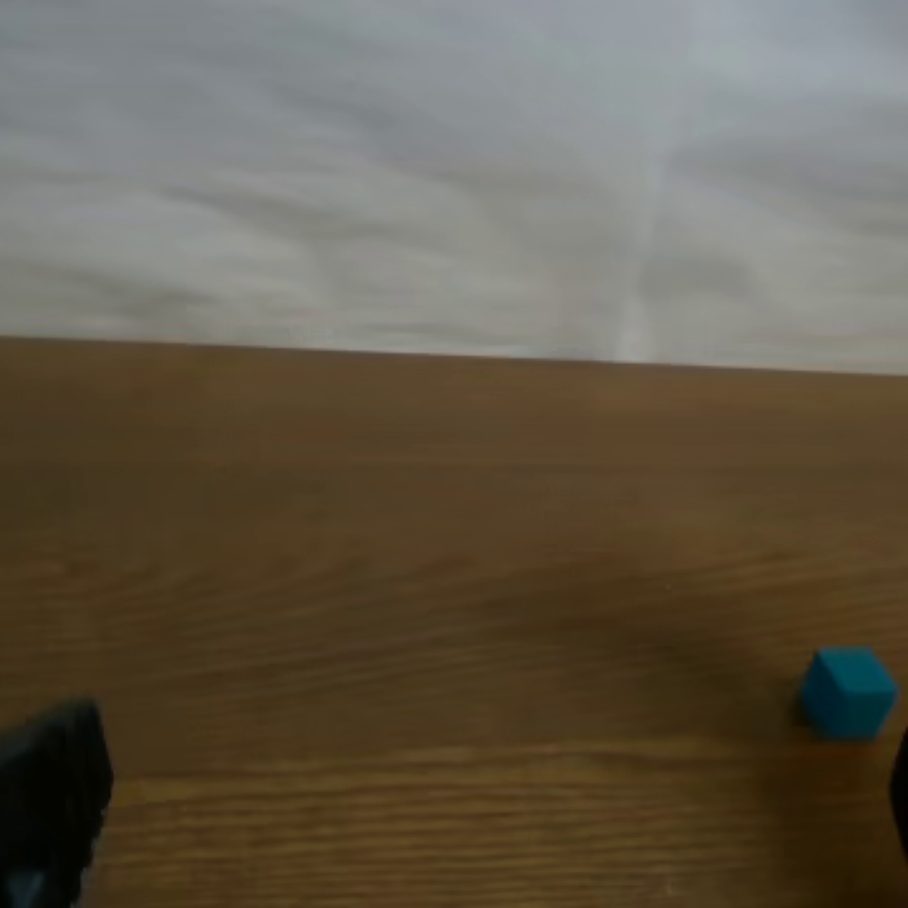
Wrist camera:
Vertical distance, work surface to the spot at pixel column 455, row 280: 2.4 inches
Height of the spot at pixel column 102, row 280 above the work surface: 1.7 inches
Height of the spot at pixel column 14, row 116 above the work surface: 5.9 inches
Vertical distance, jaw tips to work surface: 7.0 inches
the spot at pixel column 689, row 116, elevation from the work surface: 7.7 inches
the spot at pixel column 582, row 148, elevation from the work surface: 6.5 inches
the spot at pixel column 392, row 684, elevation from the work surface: 0.0 inches
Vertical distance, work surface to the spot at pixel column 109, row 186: 4.4 inches
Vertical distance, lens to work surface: 10.1 inches
